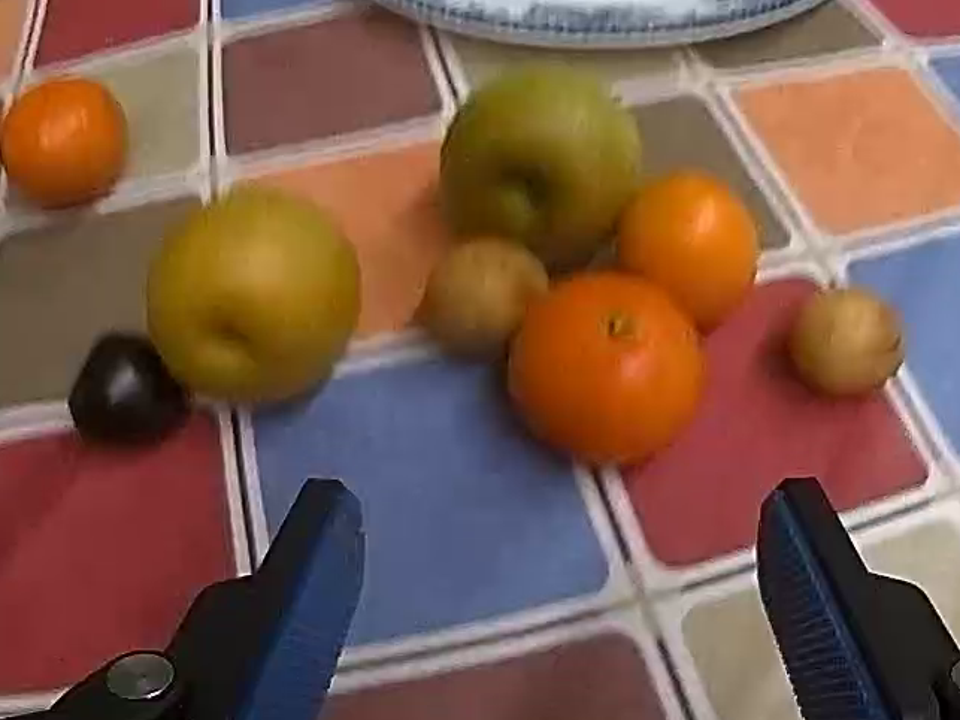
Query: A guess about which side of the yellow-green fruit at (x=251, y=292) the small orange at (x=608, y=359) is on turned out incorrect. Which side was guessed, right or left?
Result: left
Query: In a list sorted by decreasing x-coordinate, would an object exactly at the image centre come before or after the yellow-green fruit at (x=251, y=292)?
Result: before
